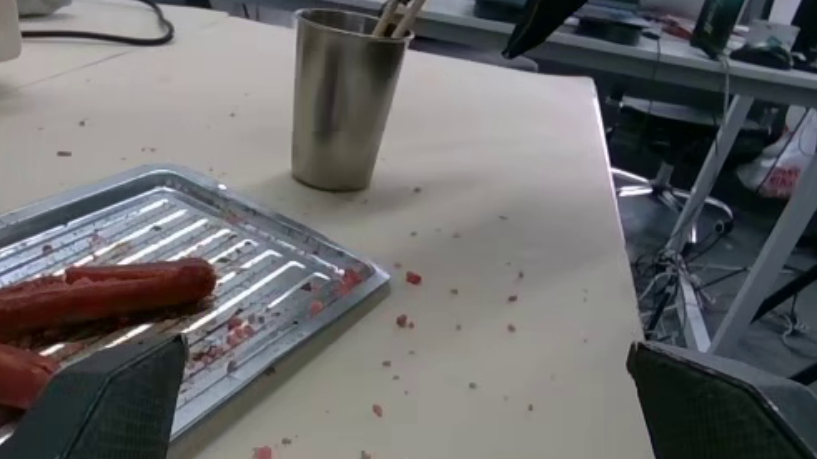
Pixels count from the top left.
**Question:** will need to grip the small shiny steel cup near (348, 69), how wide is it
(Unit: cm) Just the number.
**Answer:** 5.4

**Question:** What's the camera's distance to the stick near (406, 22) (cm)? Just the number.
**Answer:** 34.0

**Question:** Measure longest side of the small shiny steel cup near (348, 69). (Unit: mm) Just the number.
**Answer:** 100

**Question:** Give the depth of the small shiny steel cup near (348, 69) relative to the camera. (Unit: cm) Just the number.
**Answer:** 34.1

